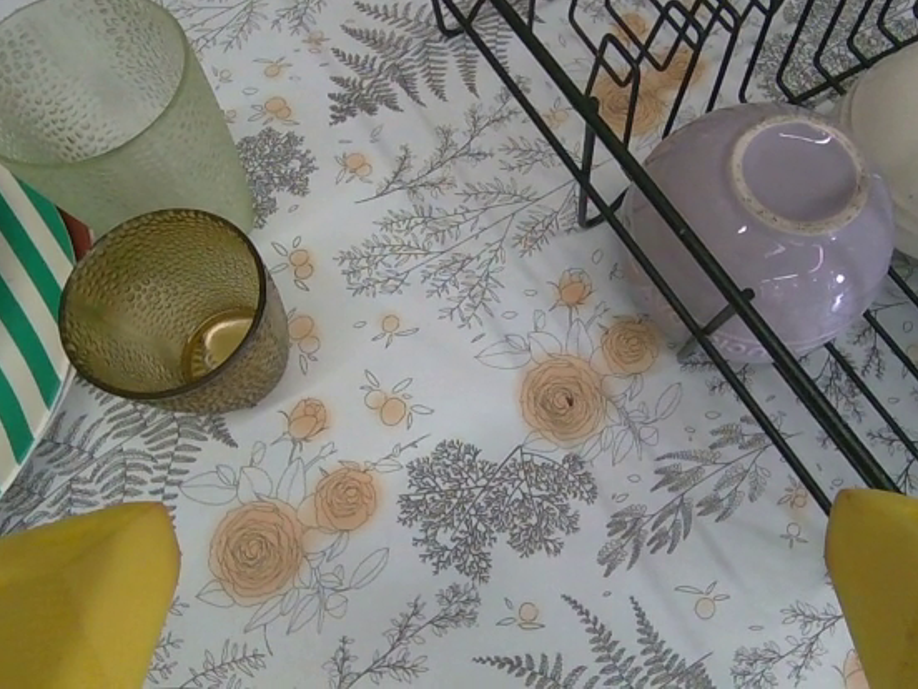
Q1. Give the lateral move that would center the gripper on the green striped plate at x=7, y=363. Use cm. A rough figure will do.
A1. About 21 centimeters left, I think.

Q2. Is the gripper going to be short of the green striped plate even after moving 27 centimeters in the direction it points? Reply YES or NO.
A2. NO

Q3. Is the amber dimpled cup at x=170, y=318 leftward or rightward of the gripper?
A3. I'm going with left.

Q4. Estimate how much forward motion is left before the fingertips draw even with the amber dimpled cup at x=170, y=318. Use cm. A rough figure will do.
A4. 18 centimeters in the pointing direction.

